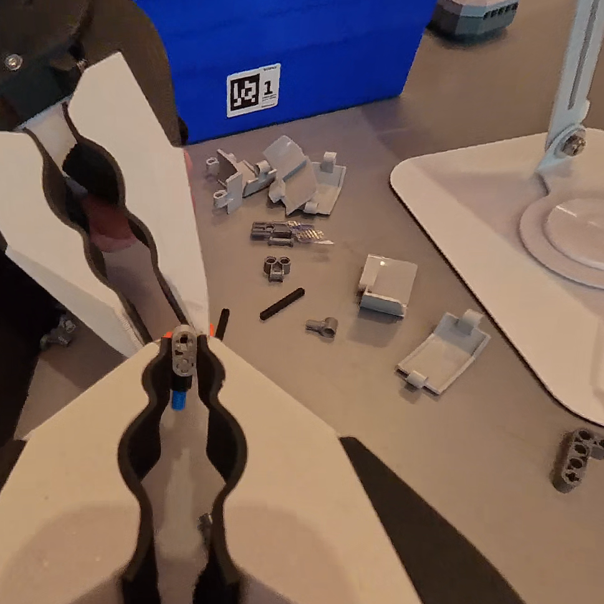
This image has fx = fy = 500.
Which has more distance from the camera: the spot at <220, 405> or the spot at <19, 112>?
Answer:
spot at <19, 112>
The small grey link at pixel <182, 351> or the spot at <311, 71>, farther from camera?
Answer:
spot at <311, 71>
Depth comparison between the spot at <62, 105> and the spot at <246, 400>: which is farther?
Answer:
spot at <62, 105>
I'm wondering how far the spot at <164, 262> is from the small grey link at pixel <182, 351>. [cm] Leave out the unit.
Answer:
3.1
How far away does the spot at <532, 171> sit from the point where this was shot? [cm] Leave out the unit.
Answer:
39.7
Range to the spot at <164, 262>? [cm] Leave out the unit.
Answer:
15.3
